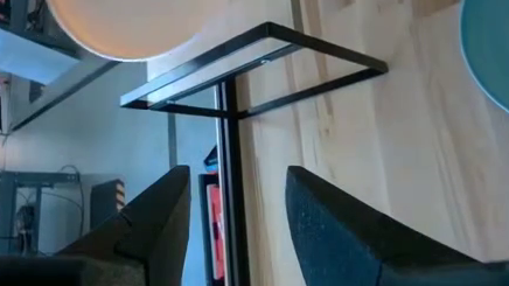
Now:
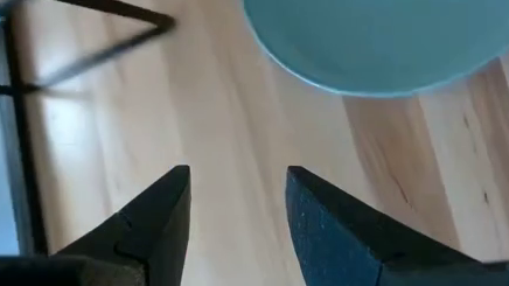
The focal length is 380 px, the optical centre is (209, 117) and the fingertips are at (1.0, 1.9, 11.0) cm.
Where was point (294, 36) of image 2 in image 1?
out of view
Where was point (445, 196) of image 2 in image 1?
out of view
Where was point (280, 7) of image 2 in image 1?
[505, 55]
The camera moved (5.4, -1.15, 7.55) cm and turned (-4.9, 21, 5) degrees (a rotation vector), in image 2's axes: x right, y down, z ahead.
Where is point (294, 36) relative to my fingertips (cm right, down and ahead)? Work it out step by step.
Same point in image 1: out of view, so can't triangulate
Depth ≈ 26.3 cm
Right of the camera = (x − centre x) × depth ÷ focal length = (294 − 209) × 26.3 ÷ 380 = 5.9 cm
Down from the camera = (y − centre y) × depth ÷ focal length = (36 − 117) × 26.3 ÷ 380 = -5.6 cm
From the fingertips = (right, down, depth) − fingertips = (5.9, -5.6, 26.3) − (1.0, 1.9, 11.0) = (4.9, -7.5, 15.3) cm
Is that point where the fingertips would close? no
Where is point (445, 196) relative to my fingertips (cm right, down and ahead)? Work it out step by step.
Same point in image 1: out of view, so can't triangulate
Depth ≈ 22.6 cm
Right of the camera ≈ 14.2 cm
Down from the camera ≈ 4.8 cm
From the fingertips = (right, down, depth) − fingertips = (14.2, 4.8, 22.6) − (1.0, 1.9, 11.0) = (13.2, 2.9, 11.6) cm
Is that point where the fingertips would close? no
